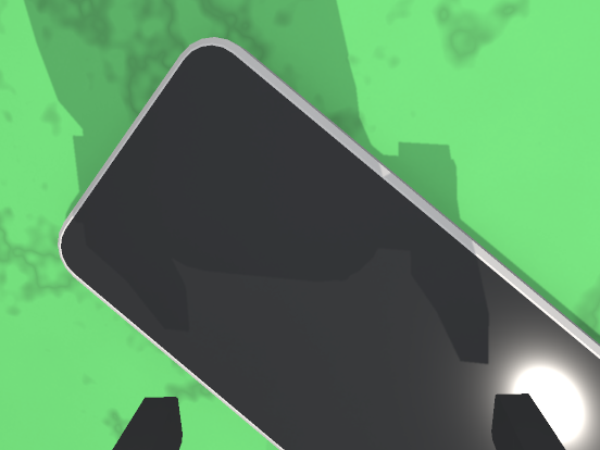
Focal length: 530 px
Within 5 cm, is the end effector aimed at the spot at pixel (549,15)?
No.
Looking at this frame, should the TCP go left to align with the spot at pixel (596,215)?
No.
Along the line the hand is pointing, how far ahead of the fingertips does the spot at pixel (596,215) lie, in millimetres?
About 27 mm.
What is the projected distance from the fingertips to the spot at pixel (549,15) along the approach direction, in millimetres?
About 36 mm.
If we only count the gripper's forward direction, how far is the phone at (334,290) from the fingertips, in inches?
About 0.9 in.
